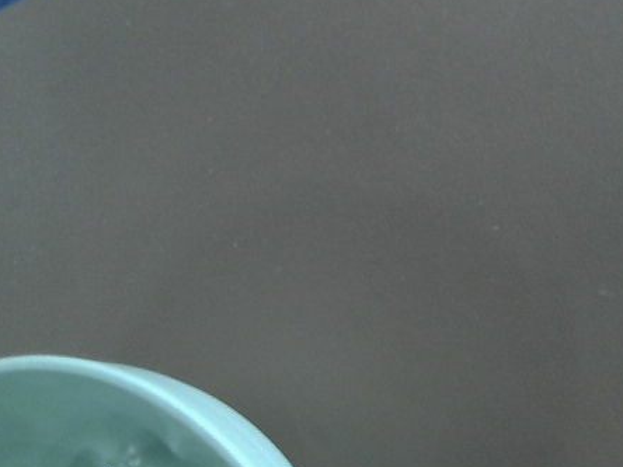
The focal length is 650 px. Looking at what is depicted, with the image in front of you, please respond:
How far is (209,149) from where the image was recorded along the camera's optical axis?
0.196 m

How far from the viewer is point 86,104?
21.1 cm

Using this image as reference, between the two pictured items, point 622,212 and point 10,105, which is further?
point 10,105

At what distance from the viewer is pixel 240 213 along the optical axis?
0.629ft

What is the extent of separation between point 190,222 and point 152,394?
0.074m

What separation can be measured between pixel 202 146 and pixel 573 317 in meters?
0.115

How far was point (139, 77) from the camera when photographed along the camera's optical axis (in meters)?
0.206

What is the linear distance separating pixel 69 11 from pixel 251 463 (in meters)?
0.161

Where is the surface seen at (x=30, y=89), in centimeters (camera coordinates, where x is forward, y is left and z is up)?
(21.8, 9.2, 4.7)

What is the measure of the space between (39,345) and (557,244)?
161 millimetres

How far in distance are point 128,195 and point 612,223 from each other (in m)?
0.139

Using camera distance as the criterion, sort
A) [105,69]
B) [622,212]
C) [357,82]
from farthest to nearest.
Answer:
1. [105,69]
2. [357,82]
3. [622,212]

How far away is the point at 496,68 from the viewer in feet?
0.562

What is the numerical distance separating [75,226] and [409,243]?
10.7 cm

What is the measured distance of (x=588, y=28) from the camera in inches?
6.49

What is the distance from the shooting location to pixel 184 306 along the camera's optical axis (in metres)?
0.196

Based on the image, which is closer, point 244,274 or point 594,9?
point 594,9

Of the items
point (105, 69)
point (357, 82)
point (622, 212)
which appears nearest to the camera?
point (622, 212)

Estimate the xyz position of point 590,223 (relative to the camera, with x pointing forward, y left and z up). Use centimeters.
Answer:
(16.1, -7.0, 0.2)

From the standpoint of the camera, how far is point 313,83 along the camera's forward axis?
0.614 ft

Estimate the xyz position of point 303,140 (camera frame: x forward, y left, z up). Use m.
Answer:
(0.187, 0.002, 0.026)

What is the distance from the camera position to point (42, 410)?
0.529ft

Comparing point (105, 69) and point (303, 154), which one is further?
point (105, 69)
